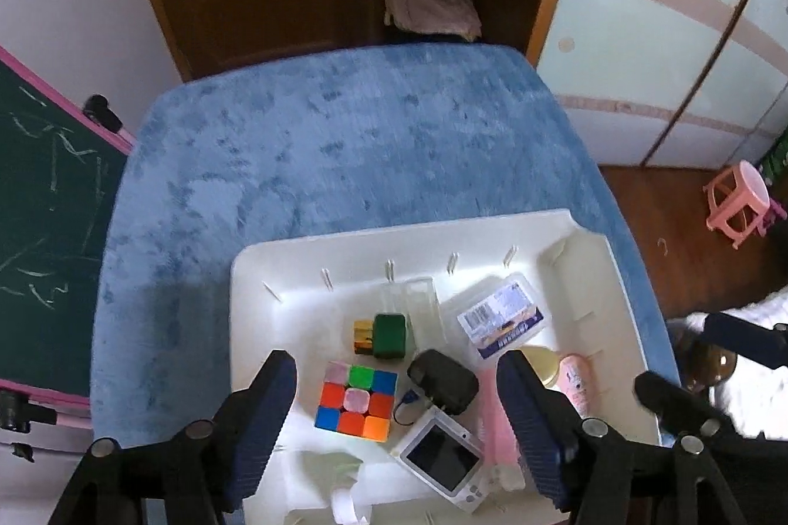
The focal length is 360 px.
Input: Of the two, the puzzle cube and the blue cloth, which is closest to the camera?
A: the puzzle cube
B: the blue cloth
Output: A
Input: How far is the black charger near (443, 380) from the white bin near (252, 318)?
A: 296 mm
B: 165 mm
Output: B
Input: Measure the width of the black charger from the image.
A: 18 mm
B: 27 mm
C: 39 mm
Output: C
